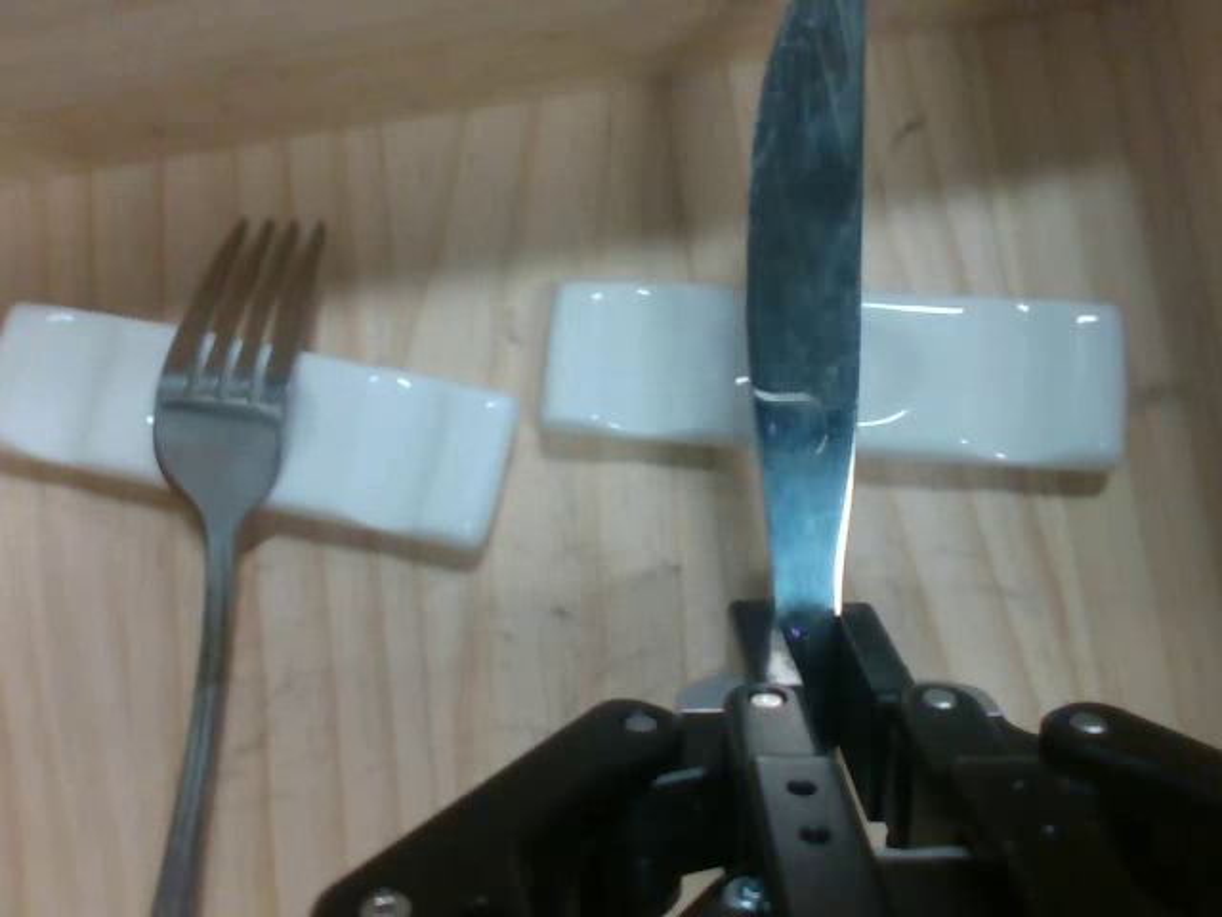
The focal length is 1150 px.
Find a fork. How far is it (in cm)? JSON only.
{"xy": [212, 476], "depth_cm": 23.8}
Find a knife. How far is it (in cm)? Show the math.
Position in the image: (800, 325)
Endpoints: (749, 350), (859, 352)
Apparent size = sqrt((859 - 749)**2 + (352 - 350)**2) = 110 px
Physical size ~ 1.7 cm
Depth = focal length * physical size / apparent size = 1150 * 1.7 / 110 = 17.8 cm
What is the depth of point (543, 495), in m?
0.240
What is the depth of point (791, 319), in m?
0.183
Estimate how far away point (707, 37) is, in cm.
24.1
